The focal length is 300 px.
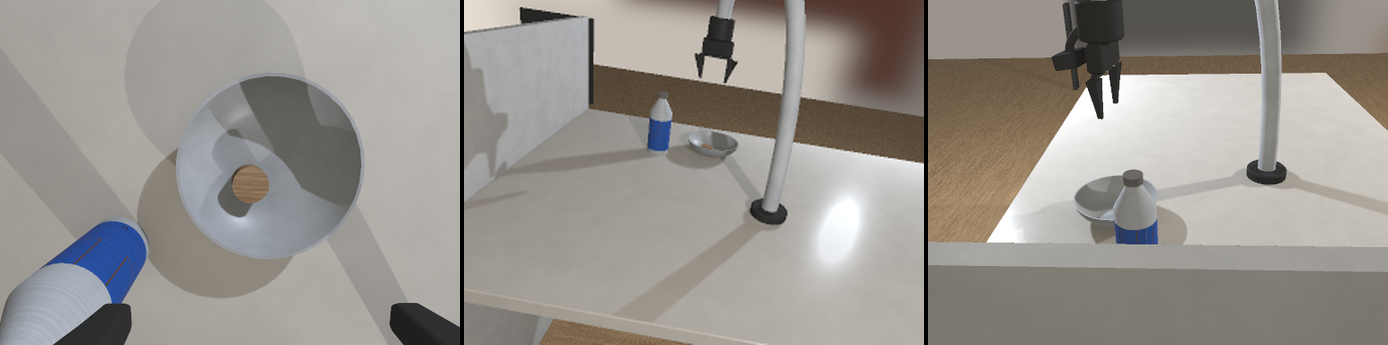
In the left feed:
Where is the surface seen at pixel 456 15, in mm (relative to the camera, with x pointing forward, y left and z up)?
(296, -211, 147)

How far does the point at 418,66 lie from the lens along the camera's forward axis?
302 millimetres

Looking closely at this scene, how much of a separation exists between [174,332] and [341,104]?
29.9 cm

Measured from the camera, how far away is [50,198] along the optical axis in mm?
311

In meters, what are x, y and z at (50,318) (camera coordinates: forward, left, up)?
(0.169, 0.106, -0.086)

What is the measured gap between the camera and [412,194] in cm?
32.0

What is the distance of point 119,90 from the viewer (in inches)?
11.71

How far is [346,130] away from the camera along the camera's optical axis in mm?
274

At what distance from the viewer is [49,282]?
0.184 m

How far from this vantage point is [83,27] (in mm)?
288

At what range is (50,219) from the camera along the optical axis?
0.315 metres

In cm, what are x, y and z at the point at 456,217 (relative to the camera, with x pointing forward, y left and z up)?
(32.5, -23.6, -4.7)

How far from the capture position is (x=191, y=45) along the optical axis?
0.293 metres
